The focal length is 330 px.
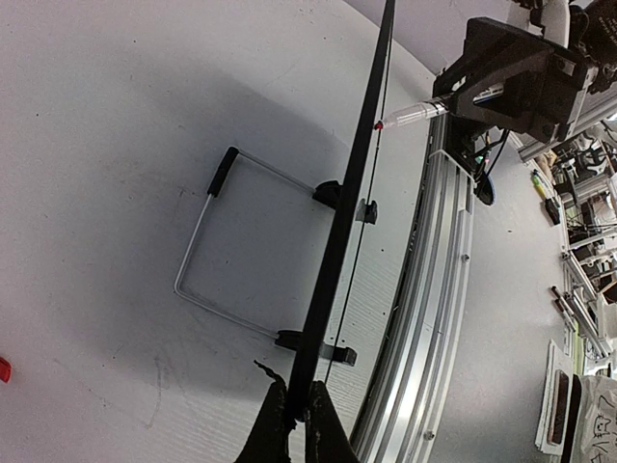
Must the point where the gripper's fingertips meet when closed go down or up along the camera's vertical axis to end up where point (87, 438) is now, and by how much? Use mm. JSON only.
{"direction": "down", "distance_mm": 108}

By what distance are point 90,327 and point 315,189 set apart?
0.836 ft

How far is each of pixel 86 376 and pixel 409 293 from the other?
1.096ft

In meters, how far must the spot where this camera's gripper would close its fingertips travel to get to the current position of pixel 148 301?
0.187

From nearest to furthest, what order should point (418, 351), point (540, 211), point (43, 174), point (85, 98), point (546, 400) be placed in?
point (43, 174) < point (85, 98) < point (418, 351) < point (546, 400) < point (540, 211)

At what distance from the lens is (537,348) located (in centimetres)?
47.1

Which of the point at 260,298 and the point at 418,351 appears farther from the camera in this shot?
the point at 418,351

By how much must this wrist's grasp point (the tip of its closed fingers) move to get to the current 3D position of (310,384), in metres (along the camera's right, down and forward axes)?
(0.003, -0.007, -0.008)

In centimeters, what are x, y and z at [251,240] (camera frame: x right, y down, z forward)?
(-4.5, 1.4, 29.7)

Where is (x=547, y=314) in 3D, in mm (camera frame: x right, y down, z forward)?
(509, 184, 528)

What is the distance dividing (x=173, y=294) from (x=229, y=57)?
0.953 feet

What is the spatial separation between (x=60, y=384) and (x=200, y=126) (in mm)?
268

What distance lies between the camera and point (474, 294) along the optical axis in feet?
1.384

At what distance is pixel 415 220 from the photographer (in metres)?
0.417

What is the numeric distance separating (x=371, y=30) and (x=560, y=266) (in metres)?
0.715

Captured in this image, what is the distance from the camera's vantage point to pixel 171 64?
0.323 metres

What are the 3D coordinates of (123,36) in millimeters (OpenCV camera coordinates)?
(-209, -224, 306)

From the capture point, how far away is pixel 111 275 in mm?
229

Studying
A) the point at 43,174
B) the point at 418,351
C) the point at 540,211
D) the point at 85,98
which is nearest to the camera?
the point at 43,174

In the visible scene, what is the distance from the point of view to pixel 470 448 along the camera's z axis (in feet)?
1.066

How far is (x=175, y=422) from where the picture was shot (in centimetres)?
21.1

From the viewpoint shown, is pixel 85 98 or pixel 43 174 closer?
pixel 43 174

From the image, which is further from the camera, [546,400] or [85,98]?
[546,400]

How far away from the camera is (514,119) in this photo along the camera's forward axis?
0.180 metres

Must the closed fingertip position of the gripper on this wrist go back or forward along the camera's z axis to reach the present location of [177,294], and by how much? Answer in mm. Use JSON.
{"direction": "forward", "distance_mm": 156}

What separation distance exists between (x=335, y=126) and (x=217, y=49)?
0.180 m

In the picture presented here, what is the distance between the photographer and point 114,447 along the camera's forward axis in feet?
0.594
